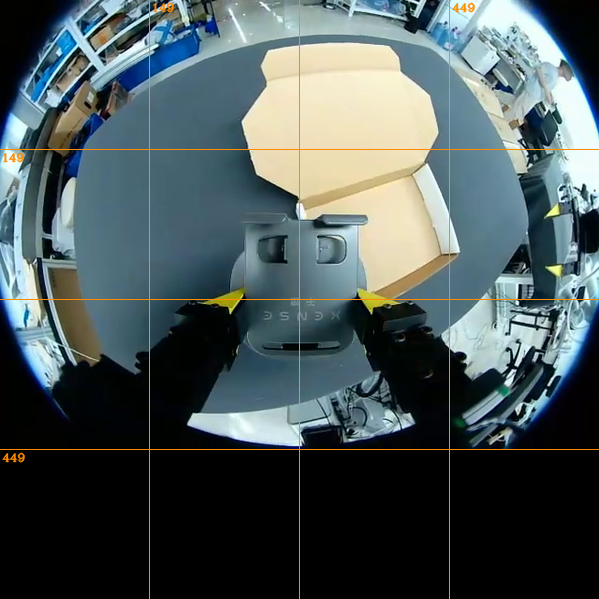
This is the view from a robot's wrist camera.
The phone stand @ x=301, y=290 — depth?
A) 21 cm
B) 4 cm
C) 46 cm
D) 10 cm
D
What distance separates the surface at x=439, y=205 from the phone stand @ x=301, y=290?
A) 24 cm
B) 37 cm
A
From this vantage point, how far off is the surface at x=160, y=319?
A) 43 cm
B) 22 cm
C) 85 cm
B
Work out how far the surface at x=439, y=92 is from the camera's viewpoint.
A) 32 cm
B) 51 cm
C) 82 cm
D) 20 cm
A
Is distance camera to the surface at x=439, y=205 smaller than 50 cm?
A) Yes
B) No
A
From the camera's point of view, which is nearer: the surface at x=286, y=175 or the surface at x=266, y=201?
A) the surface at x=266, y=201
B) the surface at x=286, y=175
B
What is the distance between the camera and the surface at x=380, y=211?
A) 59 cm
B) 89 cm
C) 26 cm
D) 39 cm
C
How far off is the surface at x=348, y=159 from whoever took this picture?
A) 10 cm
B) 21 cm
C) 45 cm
B
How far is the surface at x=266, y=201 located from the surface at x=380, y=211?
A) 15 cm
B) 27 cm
A
